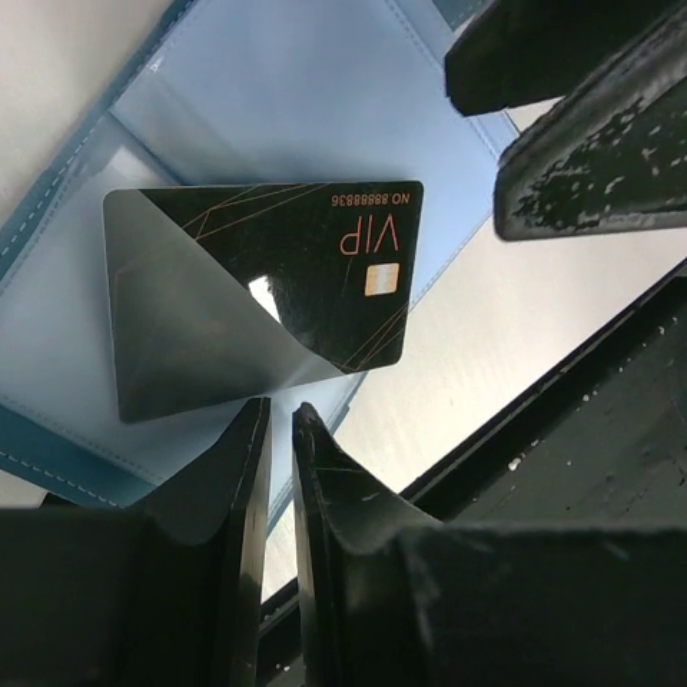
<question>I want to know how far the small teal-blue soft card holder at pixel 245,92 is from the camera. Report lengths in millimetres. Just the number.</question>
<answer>137</answer>
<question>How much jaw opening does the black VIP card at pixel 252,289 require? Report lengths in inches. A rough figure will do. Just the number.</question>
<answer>2</answer>
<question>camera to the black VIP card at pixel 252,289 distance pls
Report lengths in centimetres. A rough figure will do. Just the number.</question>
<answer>13</answer>
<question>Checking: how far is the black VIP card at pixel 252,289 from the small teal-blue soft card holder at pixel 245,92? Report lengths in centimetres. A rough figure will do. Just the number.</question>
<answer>5</answer>
